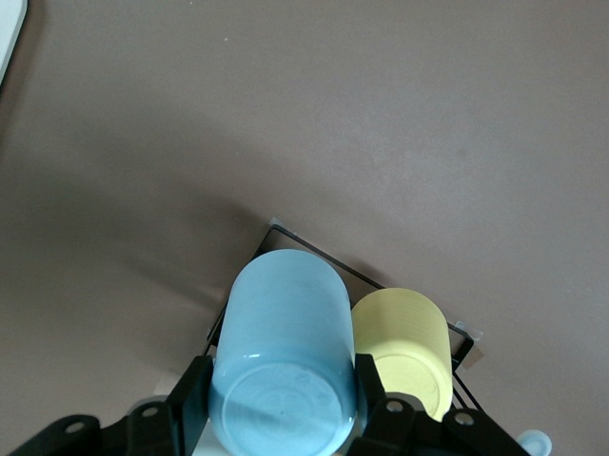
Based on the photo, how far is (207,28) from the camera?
304mm

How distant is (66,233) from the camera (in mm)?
339

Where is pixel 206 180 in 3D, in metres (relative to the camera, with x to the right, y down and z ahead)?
(-0.090, -0.046, 0.331)

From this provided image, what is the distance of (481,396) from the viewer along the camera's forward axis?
385 millimetres

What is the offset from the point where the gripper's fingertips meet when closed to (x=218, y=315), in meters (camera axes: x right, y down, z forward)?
(-0.076, 0.019, 0.195)

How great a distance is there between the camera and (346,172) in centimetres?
33.2

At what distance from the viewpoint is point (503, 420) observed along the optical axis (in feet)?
1.284

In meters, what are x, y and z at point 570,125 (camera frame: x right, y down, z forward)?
(0.236, -0.095, 0.328)

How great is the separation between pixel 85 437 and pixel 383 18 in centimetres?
33.5

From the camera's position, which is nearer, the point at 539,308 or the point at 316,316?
the point at 316,316

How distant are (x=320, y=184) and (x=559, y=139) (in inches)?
8.68

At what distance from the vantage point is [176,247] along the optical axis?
1.127 ft

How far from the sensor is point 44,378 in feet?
1.209

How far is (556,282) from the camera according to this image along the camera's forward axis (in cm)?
35.9

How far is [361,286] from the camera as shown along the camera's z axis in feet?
1.167

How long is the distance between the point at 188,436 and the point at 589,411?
0.451m

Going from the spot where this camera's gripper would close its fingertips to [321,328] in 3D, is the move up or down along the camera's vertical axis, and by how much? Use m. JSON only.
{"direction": "up", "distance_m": 0.025}

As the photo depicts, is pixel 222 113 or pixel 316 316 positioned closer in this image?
pixel 316 316

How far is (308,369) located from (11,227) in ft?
1.139

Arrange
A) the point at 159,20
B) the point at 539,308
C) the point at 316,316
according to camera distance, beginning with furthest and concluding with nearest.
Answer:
the point at 539,308, the point at 159,20, the point at 316,316

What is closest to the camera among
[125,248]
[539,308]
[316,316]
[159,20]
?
[316,316]

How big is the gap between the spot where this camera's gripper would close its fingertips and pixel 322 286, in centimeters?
4.2

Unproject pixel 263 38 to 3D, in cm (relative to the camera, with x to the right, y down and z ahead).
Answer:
(-3.7, -16.2, 30.7)

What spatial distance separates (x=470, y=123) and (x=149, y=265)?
32.1 centimetres

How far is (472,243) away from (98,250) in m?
0.352

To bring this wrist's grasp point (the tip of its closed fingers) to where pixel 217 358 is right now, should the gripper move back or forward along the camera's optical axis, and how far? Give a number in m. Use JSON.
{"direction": "back", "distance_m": 0.022}

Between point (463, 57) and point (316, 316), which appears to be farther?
point (463, 57)
